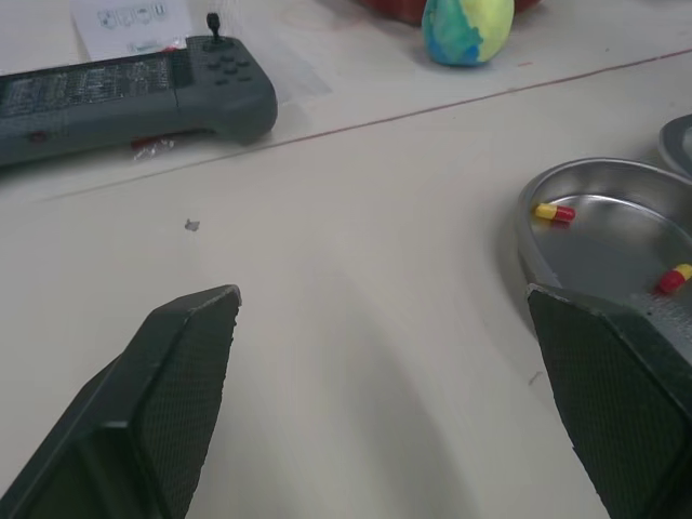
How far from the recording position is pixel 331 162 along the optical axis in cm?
25.8

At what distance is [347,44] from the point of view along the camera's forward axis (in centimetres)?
37.6

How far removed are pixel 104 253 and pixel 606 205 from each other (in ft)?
0.87

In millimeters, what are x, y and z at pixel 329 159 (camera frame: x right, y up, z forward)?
(-11, 62, 259)

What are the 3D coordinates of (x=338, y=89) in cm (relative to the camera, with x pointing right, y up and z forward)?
(-0.7, 13.0, 32.0)

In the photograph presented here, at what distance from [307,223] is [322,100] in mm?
131

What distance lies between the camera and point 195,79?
24.4cm

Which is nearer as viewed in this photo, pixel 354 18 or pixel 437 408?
pixel 437 408

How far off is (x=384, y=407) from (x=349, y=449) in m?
0.02

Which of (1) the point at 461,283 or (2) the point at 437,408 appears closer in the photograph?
(2) the point at 437,408

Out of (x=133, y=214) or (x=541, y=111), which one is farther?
(x=541, y=111)

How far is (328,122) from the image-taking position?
28.8 centimetres

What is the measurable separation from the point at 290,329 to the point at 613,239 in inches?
6.74

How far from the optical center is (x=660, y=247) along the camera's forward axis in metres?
0.21

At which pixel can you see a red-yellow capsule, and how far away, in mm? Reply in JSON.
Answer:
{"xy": [551, 212], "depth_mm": 222}

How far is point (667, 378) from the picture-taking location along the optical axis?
60mm

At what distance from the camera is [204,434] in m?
0.08

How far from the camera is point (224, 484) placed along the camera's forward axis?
0.14 meters
